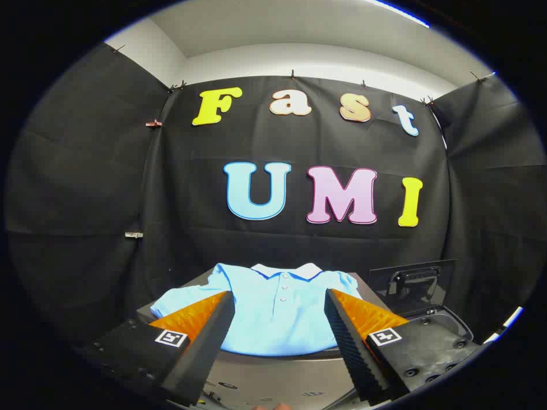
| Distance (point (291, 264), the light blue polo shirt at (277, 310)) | 70.3 centimetres |
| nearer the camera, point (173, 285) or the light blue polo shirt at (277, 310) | the light blue polo shirt at (277, 310) |
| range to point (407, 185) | 88.0 centimetres |
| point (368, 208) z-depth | 89.6 centimetres |
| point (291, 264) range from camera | 90.5 centimetres |
